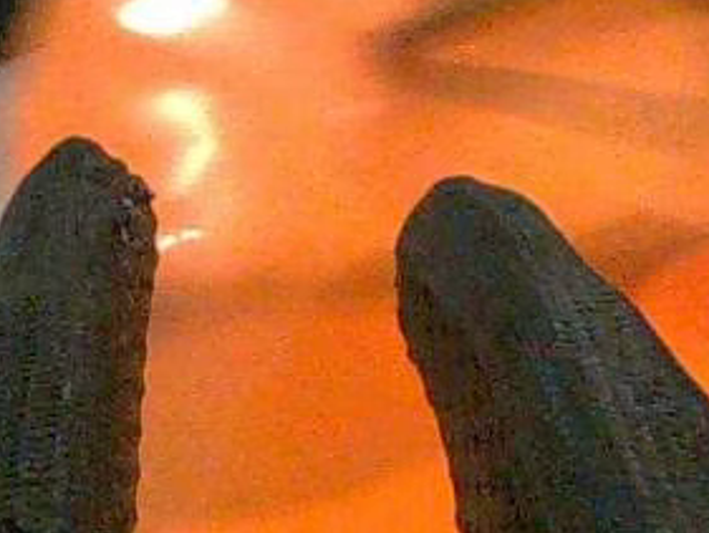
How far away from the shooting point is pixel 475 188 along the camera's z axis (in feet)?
0.314

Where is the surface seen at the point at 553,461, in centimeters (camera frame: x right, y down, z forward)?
(1.3, 1.3, 6.9)

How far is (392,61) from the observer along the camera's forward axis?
0.750 feet

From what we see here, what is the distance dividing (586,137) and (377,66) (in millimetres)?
53

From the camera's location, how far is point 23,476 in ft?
0.202

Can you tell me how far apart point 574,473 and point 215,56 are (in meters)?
0.164

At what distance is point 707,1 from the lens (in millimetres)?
200

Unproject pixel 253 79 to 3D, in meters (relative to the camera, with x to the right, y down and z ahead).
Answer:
(-0.022, -0.040, 0.216)

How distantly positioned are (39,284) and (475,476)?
0.037 meters

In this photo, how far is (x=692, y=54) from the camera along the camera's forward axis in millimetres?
196

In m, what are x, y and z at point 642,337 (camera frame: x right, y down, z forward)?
(0.020, 0.005, 0.076)

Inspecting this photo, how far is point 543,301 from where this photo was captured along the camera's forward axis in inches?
3.07

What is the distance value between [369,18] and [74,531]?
0.179m

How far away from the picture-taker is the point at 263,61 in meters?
0.218

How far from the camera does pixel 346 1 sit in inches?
8.80

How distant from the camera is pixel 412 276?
0.098 meters
